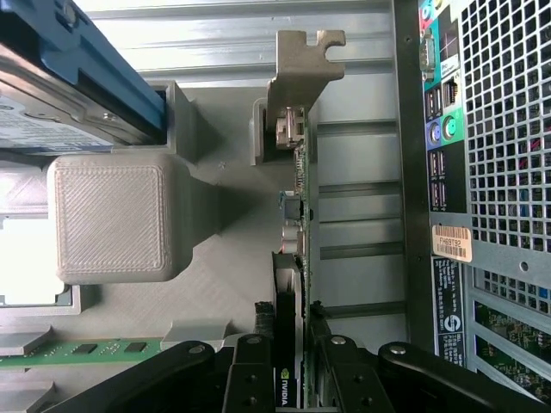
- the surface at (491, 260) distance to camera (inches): 6.0
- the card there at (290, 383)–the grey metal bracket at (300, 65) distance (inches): 4.6
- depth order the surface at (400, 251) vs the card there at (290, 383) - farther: surface at (400, 251)
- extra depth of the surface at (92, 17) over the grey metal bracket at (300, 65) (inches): 4.8
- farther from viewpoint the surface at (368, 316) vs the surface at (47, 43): surface at (368, 316)
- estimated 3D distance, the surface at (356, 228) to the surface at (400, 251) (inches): 1.3
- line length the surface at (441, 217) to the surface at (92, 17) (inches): 9.8
